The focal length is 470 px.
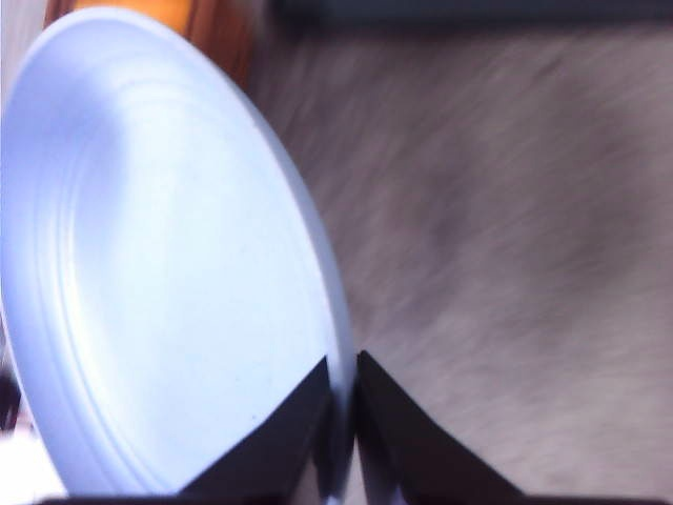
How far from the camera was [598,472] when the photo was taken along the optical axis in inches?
7.14

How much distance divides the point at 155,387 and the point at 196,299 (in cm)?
5.1

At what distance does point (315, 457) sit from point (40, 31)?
59.8 cm

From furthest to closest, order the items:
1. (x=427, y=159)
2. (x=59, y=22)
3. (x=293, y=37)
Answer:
(x=293, y=37)
(x=427, y=159)
(x=59, y=22)

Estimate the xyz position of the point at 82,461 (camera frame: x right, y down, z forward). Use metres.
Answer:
(-0.110, 0.088, 0.200)

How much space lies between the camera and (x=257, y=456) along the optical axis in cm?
7.4

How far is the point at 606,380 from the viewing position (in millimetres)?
182

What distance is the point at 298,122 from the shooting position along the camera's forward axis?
0.935 ft

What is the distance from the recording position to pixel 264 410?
14.7 centimetres

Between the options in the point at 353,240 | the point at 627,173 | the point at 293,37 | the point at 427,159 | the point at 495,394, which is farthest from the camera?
the point at 293,37

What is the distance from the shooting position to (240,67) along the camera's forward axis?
29.8 cm

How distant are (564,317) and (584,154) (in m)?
0.066

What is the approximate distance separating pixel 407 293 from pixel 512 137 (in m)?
0.086

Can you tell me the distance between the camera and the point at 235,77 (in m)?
0.293

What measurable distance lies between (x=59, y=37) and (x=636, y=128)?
8.00 inches

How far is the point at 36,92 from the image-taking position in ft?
0.555

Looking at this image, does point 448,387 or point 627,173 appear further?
point 448,387

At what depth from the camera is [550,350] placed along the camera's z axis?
0.638ft

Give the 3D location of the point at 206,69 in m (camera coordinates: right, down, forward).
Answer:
(-0.029, -0.039, 0.101)

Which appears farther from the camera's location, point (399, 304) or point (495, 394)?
point (399, 304)

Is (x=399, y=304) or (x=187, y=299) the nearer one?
(x=187, y=299)

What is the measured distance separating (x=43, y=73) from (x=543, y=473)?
238mm

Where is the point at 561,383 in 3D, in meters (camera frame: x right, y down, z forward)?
(0.086, 0.053, 0.191)
